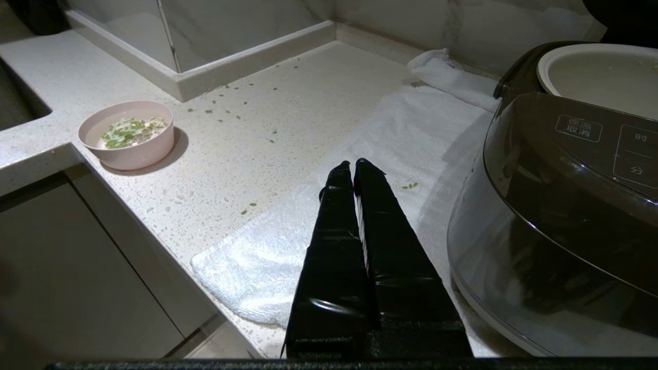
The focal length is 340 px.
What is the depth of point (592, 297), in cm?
19.5
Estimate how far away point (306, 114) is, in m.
0.569
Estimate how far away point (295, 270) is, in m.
0.346
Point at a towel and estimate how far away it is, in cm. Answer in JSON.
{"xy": [419, 137], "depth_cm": 51.4}
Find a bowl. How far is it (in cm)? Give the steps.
Location: (129, 158)
Edges: (80, 140), (173, 131)
Size in pixels = √((173 - 80)² + (140 - 131)²) = 93 px
Real size ≈ 12.2 cm
Depth = focal length × real size / size in pixels = 340 × 12.2 / 93 = 44.6 cm
